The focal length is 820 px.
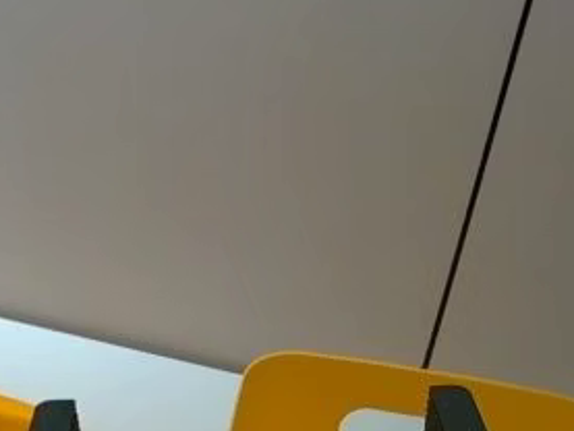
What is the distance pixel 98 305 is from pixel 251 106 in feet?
0.689

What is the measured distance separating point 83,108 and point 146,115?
0.045 metres

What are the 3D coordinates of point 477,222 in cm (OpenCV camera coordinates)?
(12.2, 0.6, 54.0)

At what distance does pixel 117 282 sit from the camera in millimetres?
614

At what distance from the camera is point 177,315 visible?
2.029ft

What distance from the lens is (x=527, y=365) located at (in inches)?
22.94

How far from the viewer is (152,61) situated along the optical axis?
53.0cm

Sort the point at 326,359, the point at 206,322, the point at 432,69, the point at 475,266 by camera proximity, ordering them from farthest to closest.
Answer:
1. the point at 206,322
2. the point at 475,266
3. the point at 432,69
4. the point at 326,359

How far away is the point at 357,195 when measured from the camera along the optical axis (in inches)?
21.55

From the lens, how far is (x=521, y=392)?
1.393 ft

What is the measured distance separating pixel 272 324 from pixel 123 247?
12.5 cm

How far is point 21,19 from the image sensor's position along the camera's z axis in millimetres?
532

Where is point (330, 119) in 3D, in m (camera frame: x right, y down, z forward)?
(0.026, -0.060, 0.526)

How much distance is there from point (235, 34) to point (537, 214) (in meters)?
0.221

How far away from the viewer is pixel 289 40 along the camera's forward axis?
0.507 m

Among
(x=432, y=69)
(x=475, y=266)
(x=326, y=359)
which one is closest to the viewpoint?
(x=326, y=359)

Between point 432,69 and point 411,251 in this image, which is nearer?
point 432,69

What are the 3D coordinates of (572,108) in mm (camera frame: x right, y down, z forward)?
(165, -61, 495)

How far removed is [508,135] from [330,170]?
0.367ft

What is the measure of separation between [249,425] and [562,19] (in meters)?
0.282

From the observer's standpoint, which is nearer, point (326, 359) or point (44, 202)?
point (326, 359)

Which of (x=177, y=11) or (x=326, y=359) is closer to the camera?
(x=326, y=359)

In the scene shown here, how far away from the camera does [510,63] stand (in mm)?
490
